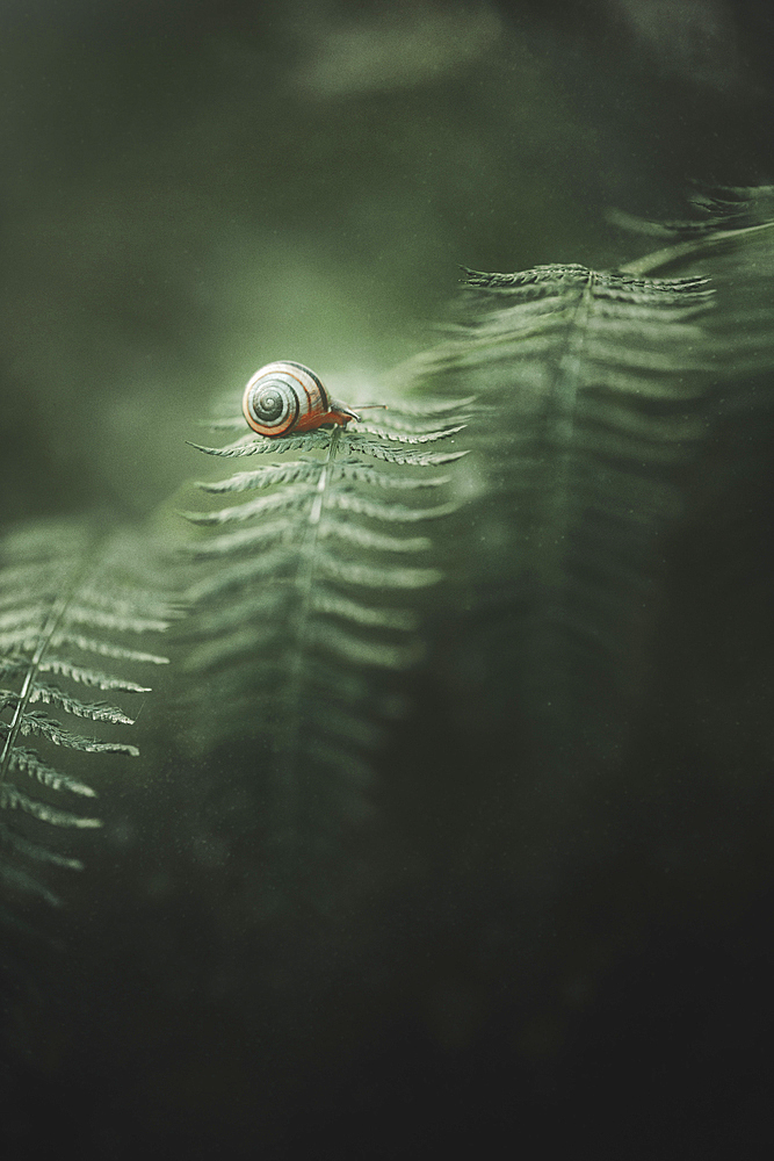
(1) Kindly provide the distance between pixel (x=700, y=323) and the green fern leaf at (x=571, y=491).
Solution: 53 mm
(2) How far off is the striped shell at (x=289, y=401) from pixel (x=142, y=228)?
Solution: 67 mm
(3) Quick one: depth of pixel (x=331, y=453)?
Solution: 282 mm
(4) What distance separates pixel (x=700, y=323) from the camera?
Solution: 282 mm
